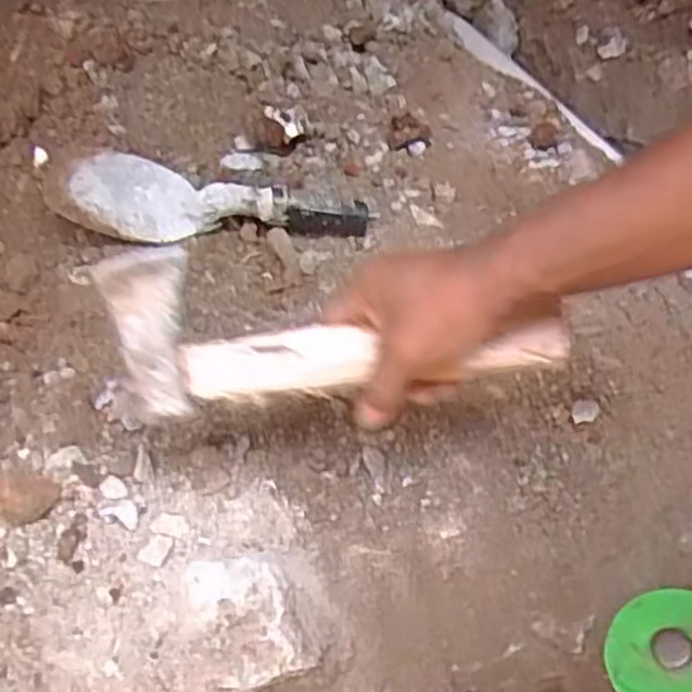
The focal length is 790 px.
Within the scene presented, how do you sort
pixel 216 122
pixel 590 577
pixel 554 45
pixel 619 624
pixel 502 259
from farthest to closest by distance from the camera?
1. pixel 554 45
2. pixel 216 122
3. pixel 590 577
4. pixel 619 624
5. pixel 502 259

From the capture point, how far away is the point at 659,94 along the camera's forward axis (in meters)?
1.138

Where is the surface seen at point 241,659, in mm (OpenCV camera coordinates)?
(-69, 207, 519)

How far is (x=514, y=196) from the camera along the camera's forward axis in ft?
2.583

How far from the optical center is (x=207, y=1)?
2.853ft

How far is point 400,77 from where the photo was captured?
0.886 meters

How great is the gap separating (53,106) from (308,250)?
0.838ft

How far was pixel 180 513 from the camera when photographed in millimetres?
565

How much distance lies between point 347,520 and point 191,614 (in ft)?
0.414

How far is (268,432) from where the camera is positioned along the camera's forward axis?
59.7 centimetres

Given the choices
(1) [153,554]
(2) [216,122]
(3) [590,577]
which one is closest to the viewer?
(1) [153,554]

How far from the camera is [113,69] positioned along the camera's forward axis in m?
0.719

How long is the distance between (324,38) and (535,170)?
0.283 metres

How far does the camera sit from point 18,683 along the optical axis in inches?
20.38

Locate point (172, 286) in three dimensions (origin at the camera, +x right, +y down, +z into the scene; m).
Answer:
(-0.102, -0.035, 0.467)

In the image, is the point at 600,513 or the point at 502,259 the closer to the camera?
the point at 502,259

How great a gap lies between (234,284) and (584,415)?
0.314 m

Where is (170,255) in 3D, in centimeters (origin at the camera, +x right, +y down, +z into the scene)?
(-10.3, -5.3, 46.5)

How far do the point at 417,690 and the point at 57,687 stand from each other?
254 mm

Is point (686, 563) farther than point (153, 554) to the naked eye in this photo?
Yes

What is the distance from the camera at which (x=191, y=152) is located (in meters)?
0.718

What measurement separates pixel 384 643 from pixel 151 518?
0.192m

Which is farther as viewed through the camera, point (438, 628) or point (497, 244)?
point (438, 628)
